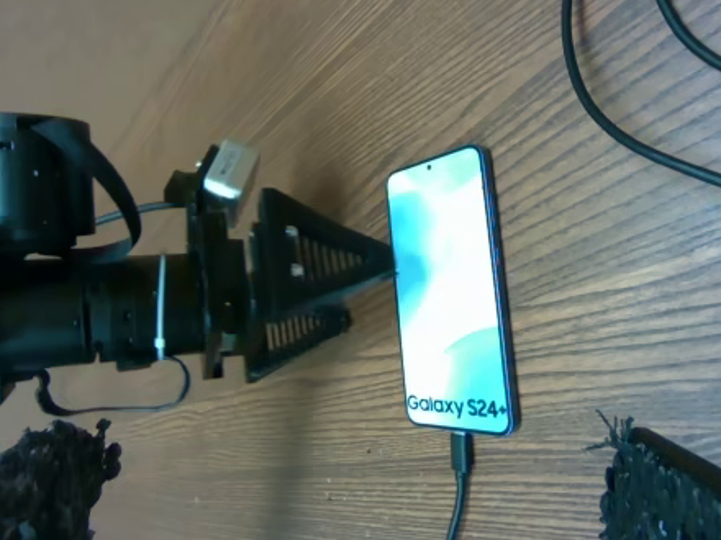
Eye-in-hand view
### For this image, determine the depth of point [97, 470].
The distance between the lens and point [97, 470] is 94mm.

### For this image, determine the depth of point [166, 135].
The distance between the lens and point [166, 135] is 613mm.

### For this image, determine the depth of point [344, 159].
The distance between the lens and point [344, 159] is 384mm.

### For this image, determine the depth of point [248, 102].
The distance between the lens and point [248, 102] is 482mm.

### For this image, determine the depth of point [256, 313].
The distance between the lens and point [256, 313] is 256mm.

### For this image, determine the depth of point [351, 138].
The distance between the lens and point [351, 138] is 378mm.

